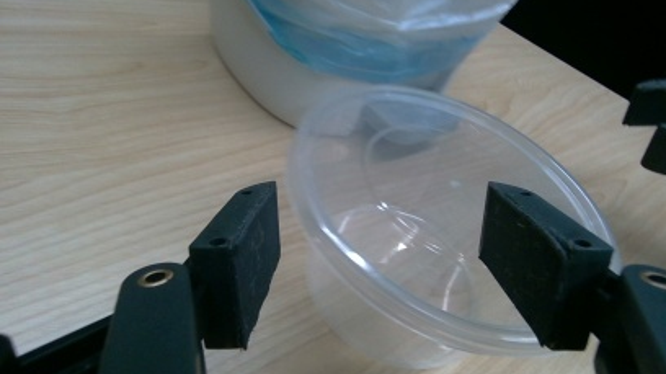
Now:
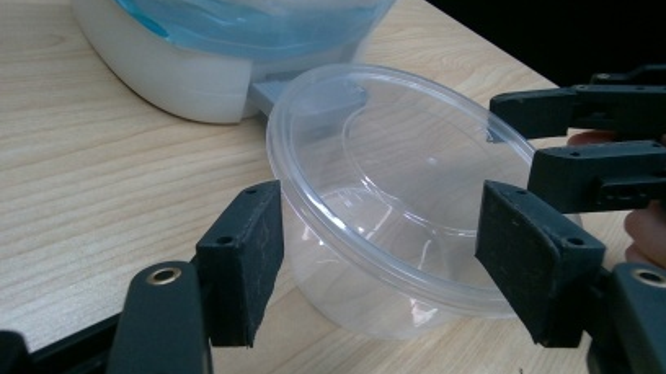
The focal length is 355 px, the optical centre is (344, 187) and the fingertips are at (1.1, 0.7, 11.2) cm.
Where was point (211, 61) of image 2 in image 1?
[339, 84]
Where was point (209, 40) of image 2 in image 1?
[342, 66]
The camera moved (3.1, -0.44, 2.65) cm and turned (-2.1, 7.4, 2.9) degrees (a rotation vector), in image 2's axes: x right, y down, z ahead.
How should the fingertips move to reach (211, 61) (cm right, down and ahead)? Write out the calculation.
Match in image 1: (339, 84)
Lens distortion: small
Corrected for the turn = (339, 84) rotated by (2.1, -7.4, -2.9) degrees = (287, 70)
Parallax in x = 287 − 211 = 76 px
Pixels from centre = 287 − 344 = -57 px
Depth = (focal length × move right − pixels from centre × move ahead) ÷ parallax = (355 × 3.1 − (-57) × 2.65) ÷ 76 = (1100.5 − (-151.05)) ÷ 76 = 1251.55 ÷ 76 = 16.5 cm
Right of the camera = (x − centre x) × depth ÷ focal length = (211 − 344) × 16.5 ÷ 355 = -6.2 cm
Down from the camera = (y − centre y) × depth ÷ focal length = (61 − 187) × 16.5 ÷ 355 = -5.9 cm
Offset = (right, down, depth) − fingertips = (-6.2, -5.9, 16.5) − (1.1, 0.7, 11.2) = (-7.3, -6.6, 5.3) cm
Between the fingers? no
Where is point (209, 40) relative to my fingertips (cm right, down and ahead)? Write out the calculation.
Match in image 1: (342, 66)
Lens distortion: small
Corrected for the turn = (342, 66) rotated by (2.1, -7.4, -2.9) degrees = (289, 51)
Parallax in x = 289 − 209 = 80 px
Pixels from centre = 289 − 344 = -55 px
Depth = (focal length × move right − pixels from centre × move ahead) ÷ parallax = (355 × 3.1 − (-55) × 2.65) ÷ 80 = (1100.5 − (-145.75)) ÷ 80 = 1246.25 ÷ 80 = 15.6 cm
Right of the camera = (x − centre x) × depth ÷ focal length = (209 − 344) × 15.6 ÷ 355 = -5.9 cm
Down from the camera = (y − centre y) × depth ÷ focal length = (40 − 187) × 15.6 ÷ 355 = -6.5 cm
Offset = (right, down, depth) − fingertips = (-5.9, -6.5, 15.6) − (1.1, 0.7, 11.2) = (-7.0, -7.2, 4.4) cm
Between the fingers? no
